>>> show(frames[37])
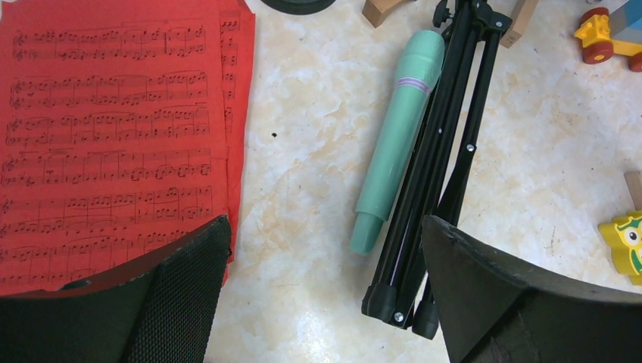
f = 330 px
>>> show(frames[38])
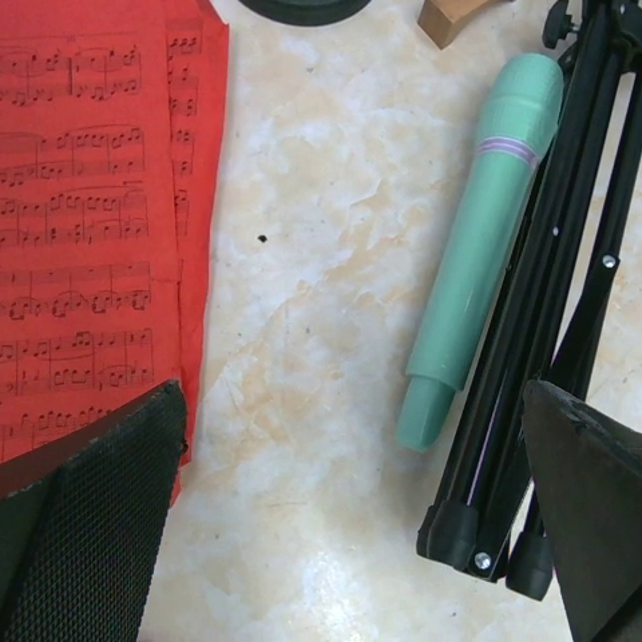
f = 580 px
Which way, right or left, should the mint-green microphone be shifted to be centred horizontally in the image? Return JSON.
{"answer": "left"}
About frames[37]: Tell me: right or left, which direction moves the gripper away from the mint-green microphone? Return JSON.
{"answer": "left"}
